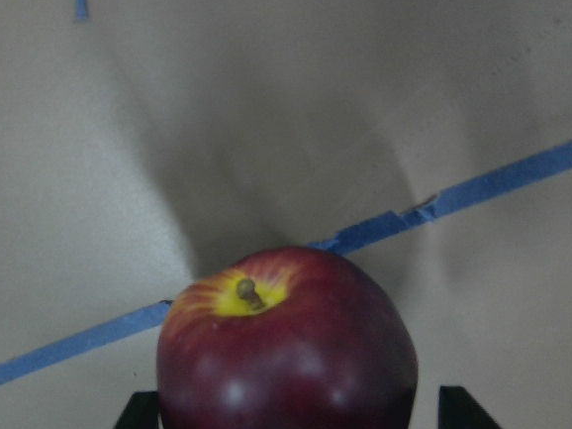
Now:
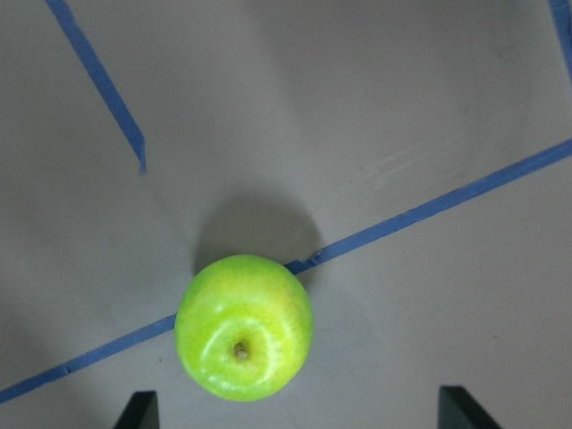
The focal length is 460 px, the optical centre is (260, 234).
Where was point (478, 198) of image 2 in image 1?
out of view
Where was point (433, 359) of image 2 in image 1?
out of view
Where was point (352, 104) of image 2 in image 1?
out of view
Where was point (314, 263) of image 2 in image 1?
[422, 217]
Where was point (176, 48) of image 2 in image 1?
out of view
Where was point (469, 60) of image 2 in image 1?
out of view
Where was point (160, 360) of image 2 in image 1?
[135, 373]
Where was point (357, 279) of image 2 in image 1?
[497, 250]
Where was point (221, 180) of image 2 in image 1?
[249, 41]
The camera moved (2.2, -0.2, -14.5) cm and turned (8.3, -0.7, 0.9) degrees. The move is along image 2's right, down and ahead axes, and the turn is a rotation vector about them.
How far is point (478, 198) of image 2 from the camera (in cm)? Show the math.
Same point in image 1: out of view, so can't triangulate
Depth by eye ≈ 28.1 cm
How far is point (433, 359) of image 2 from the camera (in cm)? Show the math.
Same point in image 1: out of view, so can't triangulate
Depth by eye ≈ 32.4 cm
